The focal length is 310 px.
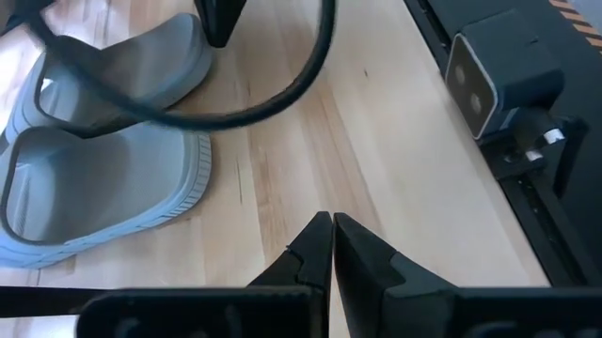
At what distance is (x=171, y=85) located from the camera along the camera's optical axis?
0.823 ft

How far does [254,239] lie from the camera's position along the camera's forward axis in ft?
0.665

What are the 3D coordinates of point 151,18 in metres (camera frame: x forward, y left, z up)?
(0.345, 0.173, 0.176)

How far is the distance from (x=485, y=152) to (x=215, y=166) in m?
0.182

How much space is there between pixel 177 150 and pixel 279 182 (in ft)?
0.258

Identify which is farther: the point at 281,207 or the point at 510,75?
the point at 281,207

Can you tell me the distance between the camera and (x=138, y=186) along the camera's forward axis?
8.95 inches

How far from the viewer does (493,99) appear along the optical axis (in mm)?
129

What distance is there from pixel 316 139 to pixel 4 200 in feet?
0.752

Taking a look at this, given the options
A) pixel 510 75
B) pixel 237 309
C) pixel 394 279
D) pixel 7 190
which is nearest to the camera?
pixel 237 309

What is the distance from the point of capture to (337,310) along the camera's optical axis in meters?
0.170

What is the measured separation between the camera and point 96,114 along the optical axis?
26.9cm

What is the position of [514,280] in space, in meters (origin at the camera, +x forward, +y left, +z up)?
(0.145, -0.102, -0.052)

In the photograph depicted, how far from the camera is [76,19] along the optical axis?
1.354ft

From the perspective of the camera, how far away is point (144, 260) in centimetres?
23.0

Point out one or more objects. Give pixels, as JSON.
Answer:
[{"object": "black cable", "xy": [287, 98]}]

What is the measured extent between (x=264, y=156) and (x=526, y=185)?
0.160 meters

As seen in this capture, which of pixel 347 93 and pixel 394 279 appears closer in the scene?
pixel 394 279
